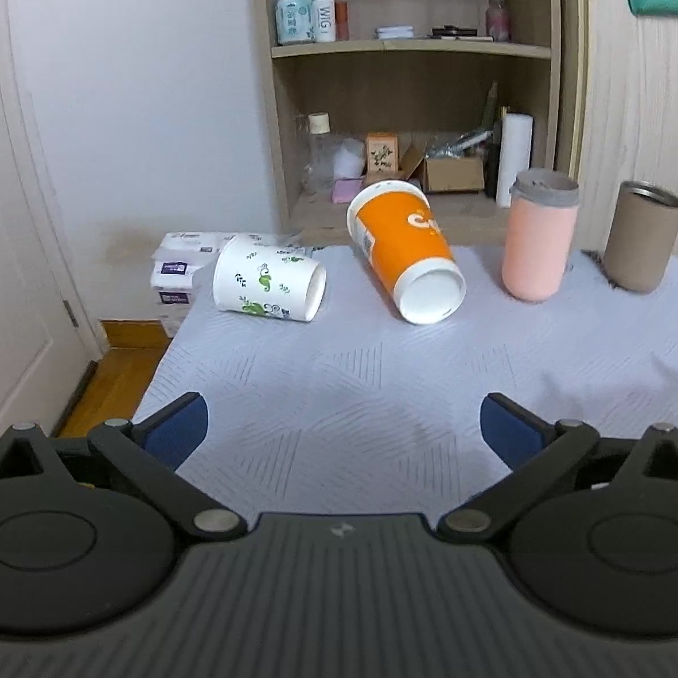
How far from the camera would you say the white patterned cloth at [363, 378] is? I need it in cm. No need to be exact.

around 31 cm

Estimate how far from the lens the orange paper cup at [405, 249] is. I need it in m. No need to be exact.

around 0.35 m

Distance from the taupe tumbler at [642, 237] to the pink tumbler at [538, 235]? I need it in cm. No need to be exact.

around 13 cm

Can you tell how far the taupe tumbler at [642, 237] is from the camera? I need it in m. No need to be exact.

around 0.35 m

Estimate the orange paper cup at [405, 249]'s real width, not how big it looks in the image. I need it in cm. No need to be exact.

around 7 cm

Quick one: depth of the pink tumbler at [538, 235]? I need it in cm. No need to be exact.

around 34 cm

